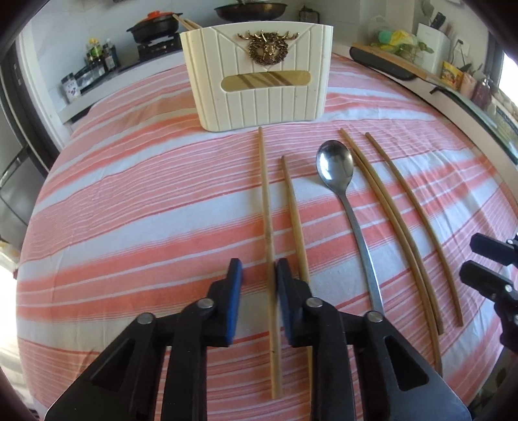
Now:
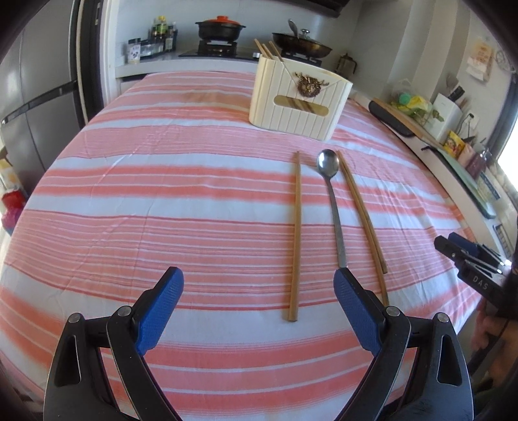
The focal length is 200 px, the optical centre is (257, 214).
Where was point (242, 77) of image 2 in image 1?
hidden
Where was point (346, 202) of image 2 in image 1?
[379, 230]
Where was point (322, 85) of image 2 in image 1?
[288, 39]
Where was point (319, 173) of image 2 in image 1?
[326, 187]
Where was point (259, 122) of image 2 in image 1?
[214, 125]
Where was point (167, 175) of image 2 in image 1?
[106, 276]
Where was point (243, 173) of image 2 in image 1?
[202, 240]
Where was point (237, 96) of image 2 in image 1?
[185, 94]
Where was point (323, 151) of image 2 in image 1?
[323, 149]
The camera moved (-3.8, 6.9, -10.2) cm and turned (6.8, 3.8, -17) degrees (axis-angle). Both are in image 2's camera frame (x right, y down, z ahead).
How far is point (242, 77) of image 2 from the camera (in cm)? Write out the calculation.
Same point in image 1: hidden, so can't triangulate
Depth ≈ 58.4 cm
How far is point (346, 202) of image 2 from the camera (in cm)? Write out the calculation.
Same point in image 1: (379, 230)
Lens distortion: too large to triangulate
Depth ≈ 23.7 cm
